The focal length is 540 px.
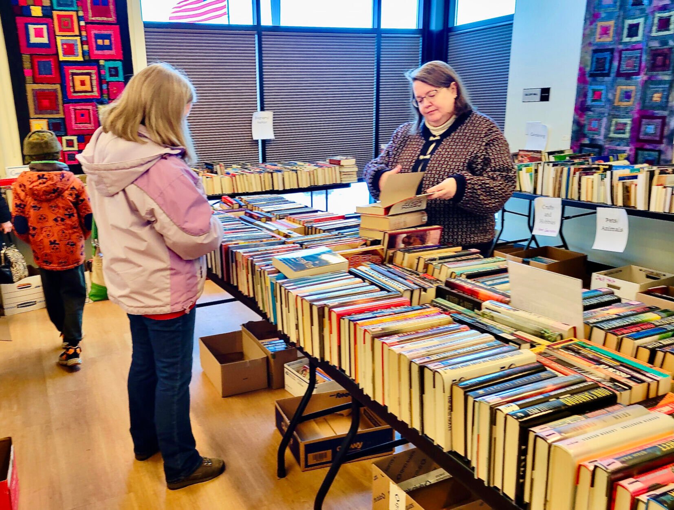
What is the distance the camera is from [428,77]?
7.95 ft

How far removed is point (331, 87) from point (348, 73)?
0.84 feet

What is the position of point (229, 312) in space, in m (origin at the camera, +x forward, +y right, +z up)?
(4.34, -0.86, -0.46)

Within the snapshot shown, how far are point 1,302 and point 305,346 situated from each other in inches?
138

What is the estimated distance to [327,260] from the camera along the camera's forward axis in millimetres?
2049

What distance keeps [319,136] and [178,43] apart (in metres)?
1.76

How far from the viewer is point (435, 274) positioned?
6.78 feet

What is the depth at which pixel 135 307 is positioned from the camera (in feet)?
6.47

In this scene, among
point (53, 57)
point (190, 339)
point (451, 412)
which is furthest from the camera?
point (53, 57)

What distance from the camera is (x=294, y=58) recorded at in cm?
582

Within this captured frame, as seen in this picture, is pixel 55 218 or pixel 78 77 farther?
pixel 78 77

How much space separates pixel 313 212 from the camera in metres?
3.03

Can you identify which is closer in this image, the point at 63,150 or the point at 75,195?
the point at 75,195

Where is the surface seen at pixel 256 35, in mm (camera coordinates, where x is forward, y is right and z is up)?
(5582, -833, 2263)

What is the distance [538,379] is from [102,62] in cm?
472

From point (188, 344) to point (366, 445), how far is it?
918mm

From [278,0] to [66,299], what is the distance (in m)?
3.82

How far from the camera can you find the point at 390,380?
1410mm

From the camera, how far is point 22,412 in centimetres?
291

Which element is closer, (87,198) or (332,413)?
(332,413)

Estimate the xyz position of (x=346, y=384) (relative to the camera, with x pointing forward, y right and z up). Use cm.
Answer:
(166, 3, -40)

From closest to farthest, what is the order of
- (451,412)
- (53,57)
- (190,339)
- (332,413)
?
1. (451,412)
2. (190,339)
3. (332,413)
4. (53,57)

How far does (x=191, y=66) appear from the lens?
539 centimetres
